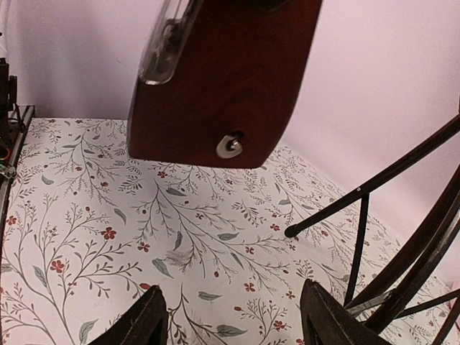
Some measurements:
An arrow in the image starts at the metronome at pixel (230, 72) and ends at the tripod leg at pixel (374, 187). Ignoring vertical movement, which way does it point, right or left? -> right
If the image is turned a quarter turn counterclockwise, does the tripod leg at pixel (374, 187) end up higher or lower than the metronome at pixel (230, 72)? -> higher
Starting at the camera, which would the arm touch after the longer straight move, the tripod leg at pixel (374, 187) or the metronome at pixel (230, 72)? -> the tripod leg
